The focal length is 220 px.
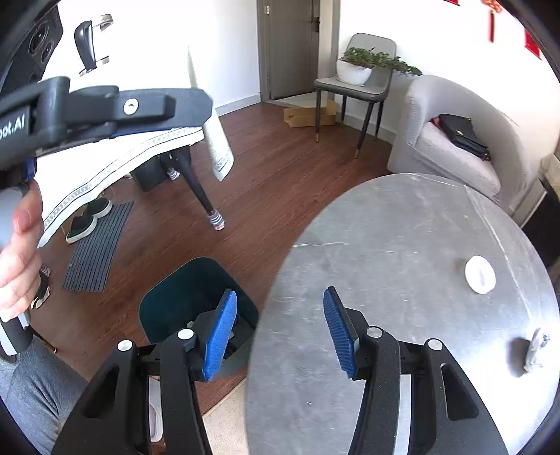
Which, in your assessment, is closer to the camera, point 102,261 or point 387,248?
point 387,248

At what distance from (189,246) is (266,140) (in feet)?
3.070

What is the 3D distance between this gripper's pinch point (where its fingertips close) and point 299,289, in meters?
0.029

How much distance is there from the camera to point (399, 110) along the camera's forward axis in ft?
3.808

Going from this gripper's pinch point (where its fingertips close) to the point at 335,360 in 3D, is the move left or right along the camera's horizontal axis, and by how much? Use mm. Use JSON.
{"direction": "right", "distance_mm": 36}

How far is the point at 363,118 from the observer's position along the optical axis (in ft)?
4.690

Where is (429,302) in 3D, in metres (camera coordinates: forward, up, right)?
(0.140, -0.056, 0.125)

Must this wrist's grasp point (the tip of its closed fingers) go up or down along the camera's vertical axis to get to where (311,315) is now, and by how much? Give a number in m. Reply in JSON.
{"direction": "down", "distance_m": 0.019}

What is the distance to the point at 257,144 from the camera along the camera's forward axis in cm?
134.0

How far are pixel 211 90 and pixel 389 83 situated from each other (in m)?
1.482

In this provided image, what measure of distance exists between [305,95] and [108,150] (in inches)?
96.75

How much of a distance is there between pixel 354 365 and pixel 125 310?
879 millimetres

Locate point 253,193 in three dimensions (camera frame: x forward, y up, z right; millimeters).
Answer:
(1013, 202, -124)

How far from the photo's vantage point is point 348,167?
3.800 feet

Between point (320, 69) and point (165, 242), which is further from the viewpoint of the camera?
point (320, 69)

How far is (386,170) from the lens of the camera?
1.155m

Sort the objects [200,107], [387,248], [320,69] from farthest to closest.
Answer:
[320,69] → [387,248] → [200,107]

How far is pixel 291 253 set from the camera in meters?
0.174

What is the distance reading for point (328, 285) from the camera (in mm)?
156

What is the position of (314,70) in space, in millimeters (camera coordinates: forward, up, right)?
(2072, 2058, 432)

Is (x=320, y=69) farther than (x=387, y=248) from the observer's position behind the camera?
Yes

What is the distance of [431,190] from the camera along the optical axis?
230 millimetres

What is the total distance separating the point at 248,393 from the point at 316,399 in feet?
0.142

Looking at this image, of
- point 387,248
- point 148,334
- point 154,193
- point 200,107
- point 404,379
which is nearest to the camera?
point 200,107

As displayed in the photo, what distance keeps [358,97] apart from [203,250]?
1.105 m

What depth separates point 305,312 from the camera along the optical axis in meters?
0.144

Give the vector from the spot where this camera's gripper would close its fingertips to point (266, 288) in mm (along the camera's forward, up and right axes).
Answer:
(581, -142, -44)
